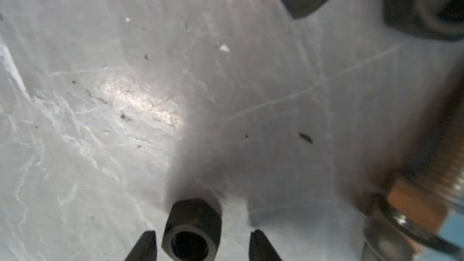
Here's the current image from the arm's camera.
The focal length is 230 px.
**If the black nut located at 193,231 got shoved away from the silver nut located at 425,258, would it move to the right from the camera's view?
(A) no (B) yes**
(A)

**Reading the picture like a line of English text, which of the silver nut located at 425,258 or the black nut located at 193,231 would you reach last?
(A) the silver nut (B) the black nut**
(A)

